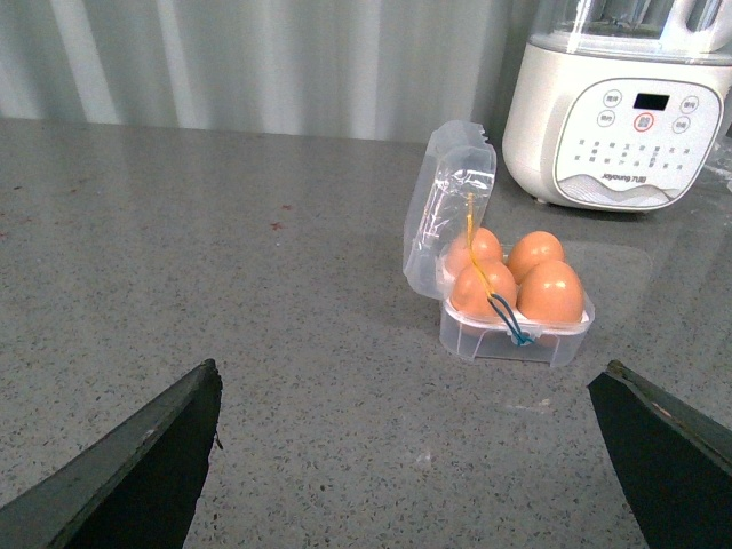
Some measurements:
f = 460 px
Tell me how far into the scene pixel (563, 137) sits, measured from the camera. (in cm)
46.6
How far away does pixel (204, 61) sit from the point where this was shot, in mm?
694
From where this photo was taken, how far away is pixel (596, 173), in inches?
18.8
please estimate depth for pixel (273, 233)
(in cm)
44.6
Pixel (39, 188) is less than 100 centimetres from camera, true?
Yes.
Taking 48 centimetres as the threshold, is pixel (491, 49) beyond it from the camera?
Yes.
